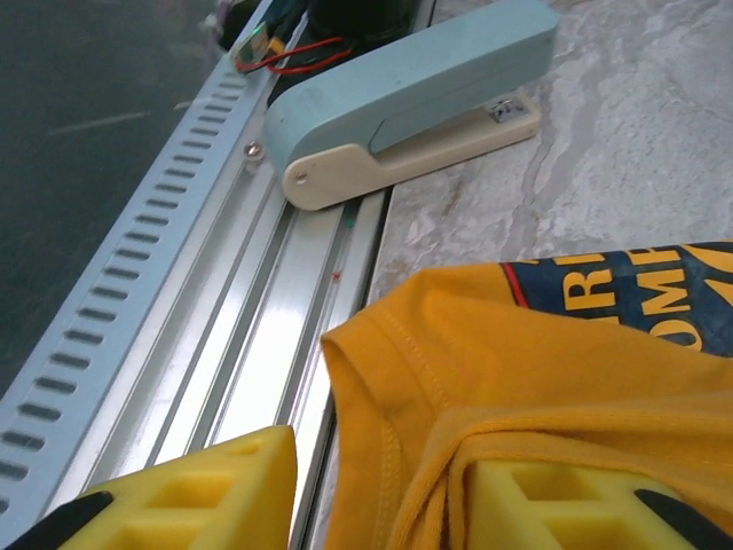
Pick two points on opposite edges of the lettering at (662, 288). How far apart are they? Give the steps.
True span ~ 1.7 cm
Endpoints: (660, 272), (665, 311)
Apparent span = sqrt((665 - 660)**2 + (311 - 272)**2) = 39 px
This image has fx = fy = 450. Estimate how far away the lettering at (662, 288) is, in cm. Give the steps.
Depth = focal length * true span / apparent span = 450 * 1.7 / 39 = 19.6 cm
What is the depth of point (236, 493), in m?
0.07
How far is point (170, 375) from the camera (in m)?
0.18
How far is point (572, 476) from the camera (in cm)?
6.9
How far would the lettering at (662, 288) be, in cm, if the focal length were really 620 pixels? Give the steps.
Depth = focal length * true span / apparent span = 620 * 1.7 / 39 = 27.0 cm
